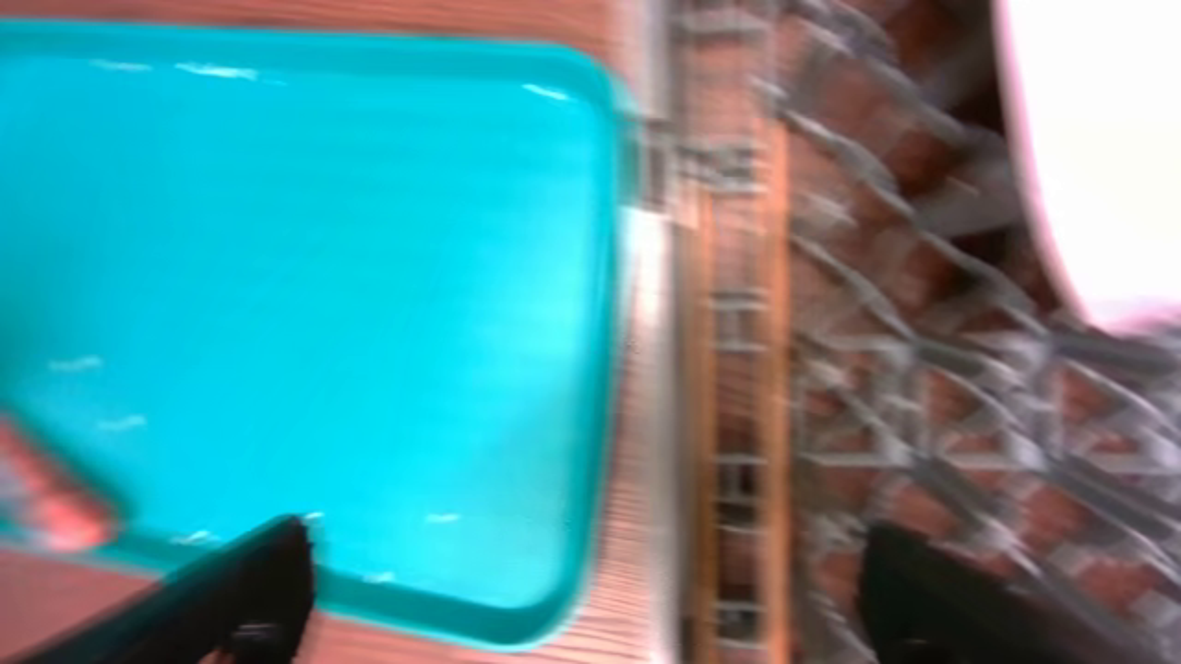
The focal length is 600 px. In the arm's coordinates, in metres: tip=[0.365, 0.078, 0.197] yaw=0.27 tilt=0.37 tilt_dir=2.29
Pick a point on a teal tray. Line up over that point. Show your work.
Teal tray: at (309, 209)
Where the gripper would land: (655, 361)
Error right in the image: about -0.188 m
Error up in the image: about 0.076 m
Image right, in the arm's axes = (cos(yaw), sin(yaw)) = (cos(0.27), sin(0.27)) = (0.964, 0.267)
Image up, in the arm's axes = (-sin(yaw), cos(yaw)) = (-0.267, 0.964)
Move = error right * image right + error up * image up = -0.188 * (0.964, 0.267) + 0.076 * (-0.267, 0.964) = (-0.202, 0.023) m
Goal = tip + move = (0.365, 0.078) + (-0.202, 0.023) = (0.163, 0.101) m
Distance to move = sqrt((-0.202)^2 + 0.023^2) = 0.203 m
Lined up already (within 0.02 m)? 0.203 >= 0.02, so no
